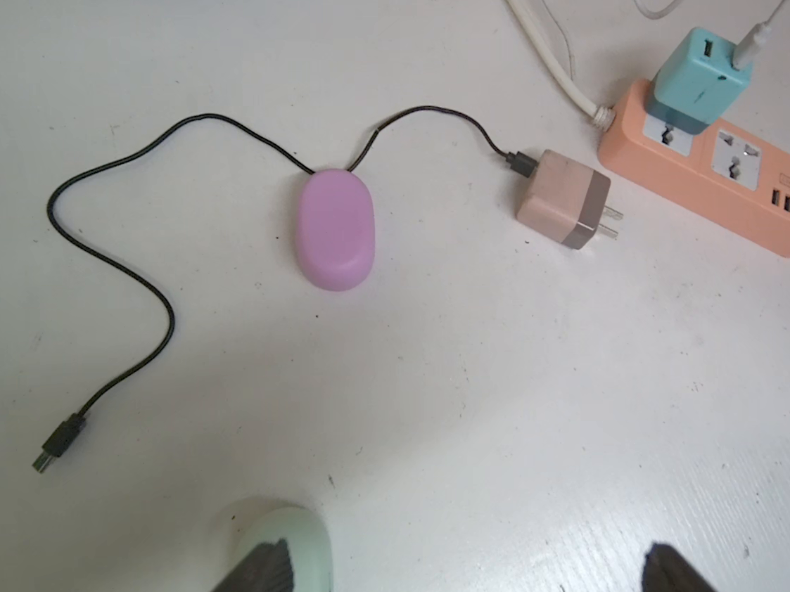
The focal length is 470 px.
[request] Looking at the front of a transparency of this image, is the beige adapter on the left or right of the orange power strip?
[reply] left
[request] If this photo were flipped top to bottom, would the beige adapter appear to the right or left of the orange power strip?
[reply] left
